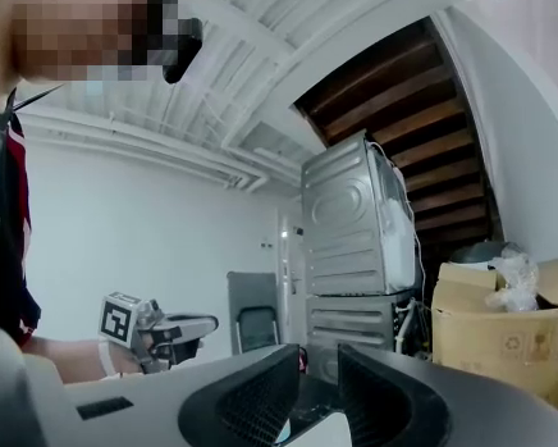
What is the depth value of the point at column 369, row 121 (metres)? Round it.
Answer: 1.48 metres
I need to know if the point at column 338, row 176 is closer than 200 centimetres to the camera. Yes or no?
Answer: yes
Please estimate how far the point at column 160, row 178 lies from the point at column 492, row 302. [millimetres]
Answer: 2783 millimetres
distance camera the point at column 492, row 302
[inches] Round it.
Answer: 11 inches
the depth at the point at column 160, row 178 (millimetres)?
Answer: 2174 millimetres
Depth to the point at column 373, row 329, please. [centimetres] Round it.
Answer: 69 centimetres
